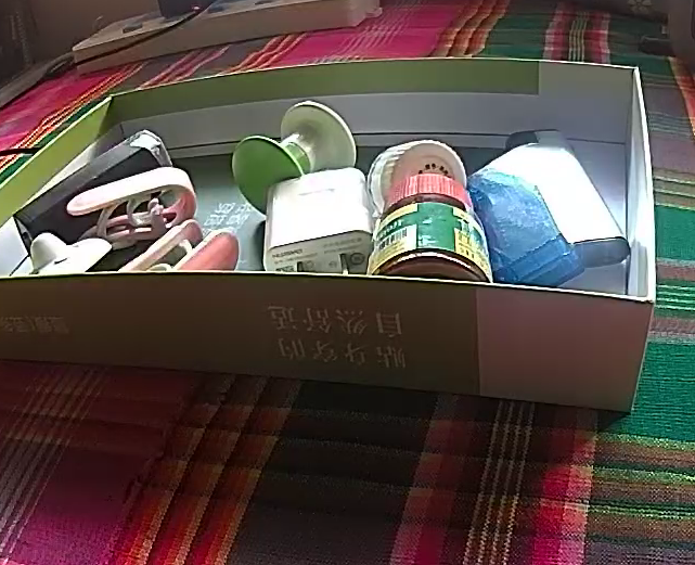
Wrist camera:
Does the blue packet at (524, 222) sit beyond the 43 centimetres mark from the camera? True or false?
false
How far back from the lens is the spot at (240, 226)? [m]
0.244 metres
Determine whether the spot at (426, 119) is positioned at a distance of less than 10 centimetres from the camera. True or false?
false
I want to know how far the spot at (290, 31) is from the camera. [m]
0.480 metres
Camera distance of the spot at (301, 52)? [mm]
429 millimetres
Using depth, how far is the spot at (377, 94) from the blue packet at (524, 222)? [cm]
11.9 centimetres
